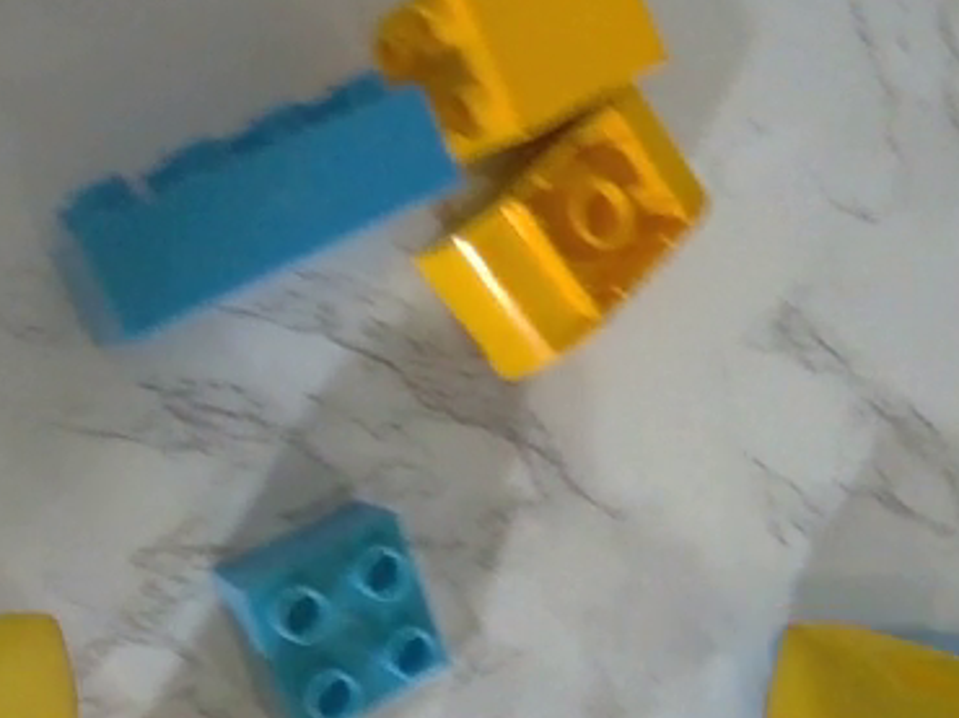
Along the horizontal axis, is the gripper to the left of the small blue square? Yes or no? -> No.
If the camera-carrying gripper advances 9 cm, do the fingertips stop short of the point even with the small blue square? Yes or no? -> No.
